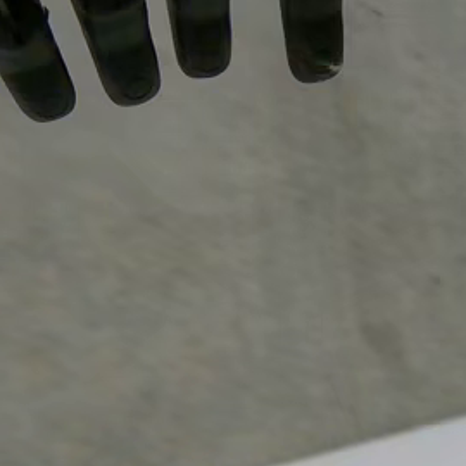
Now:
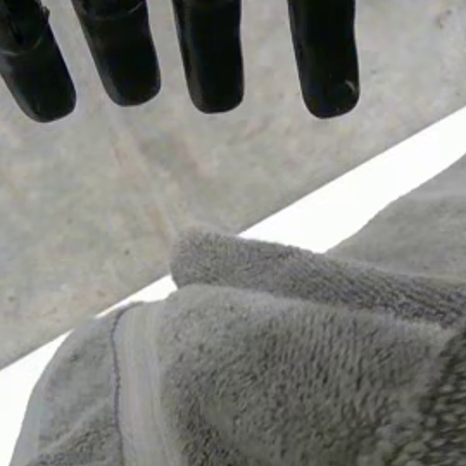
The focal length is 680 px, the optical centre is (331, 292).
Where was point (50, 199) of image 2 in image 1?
[272, 356]
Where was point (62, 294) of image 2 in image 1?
[253, 439]
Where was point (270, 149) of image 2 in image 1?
out of view
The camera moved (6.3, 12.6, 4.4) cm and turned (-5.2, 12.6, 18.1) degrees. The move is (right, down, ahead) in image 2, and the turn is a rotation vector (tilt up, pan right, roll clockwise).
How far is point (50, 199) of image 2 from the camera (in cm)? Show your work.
In image 1: (272, 356)
Lens distortion: small
Without the rotation = (272, 356) rotated by (5.2, -12.6, -18.1) degrees = (133, 336)
Disparity in y = 336 - 199 = 137 px
Pixels from centre = 336 - 292 = 44 px
Depth = (focal length · move down - pixels from centre · move ahead) / disparity = (680 · 12.6 - 44 · 4.4) / 137 = (8568 - 193.6) / 137 = 8374.4 / 137 = 61.1 cm
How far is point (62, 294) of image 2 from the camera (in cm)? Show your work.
In image 1: (253, 439)
Lens distortion: small
Without the rotation = (253, 439) rotated by (5.2, -12.6, -18.1) degrees = (143, 422)
Disparity in y = 422 - 294 = 128 px
Pixels from centre = 422 - 292 = 130 px
Depth = (focal length · move down - pixels from centre · move ahead) / disparity = (680 · 12.6 - 130 · 4.4) / 128 = (8568 - 572) / 128 = 7996 / 128 = 62.5 cm
